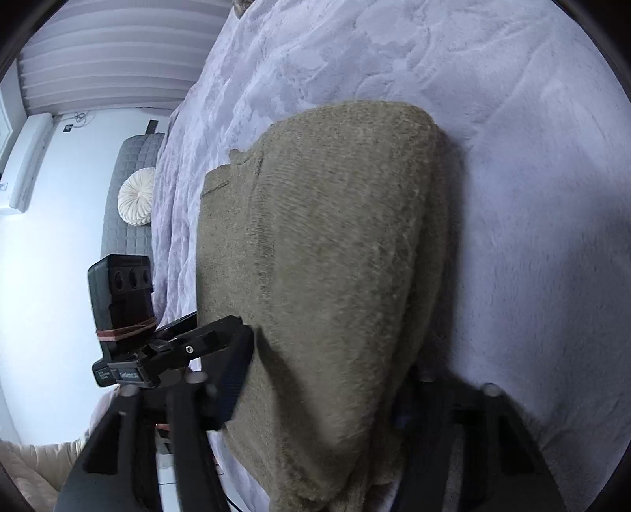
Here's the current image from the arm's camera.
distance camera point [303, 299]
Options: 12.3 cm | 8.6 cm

8.6 cm

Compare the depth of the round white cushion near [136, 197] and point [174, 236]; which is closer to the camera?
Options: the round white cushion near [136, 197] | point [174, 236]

point [174, 236]

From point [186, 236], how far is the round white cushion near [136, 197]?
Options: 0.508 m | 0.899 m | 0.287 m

0.899 m

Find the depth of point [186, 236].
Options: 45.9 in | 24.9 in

24.9 in

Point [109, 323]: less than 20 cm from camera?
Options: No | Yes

Yes

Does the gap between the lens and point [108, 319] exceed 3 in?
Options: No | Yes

Yes

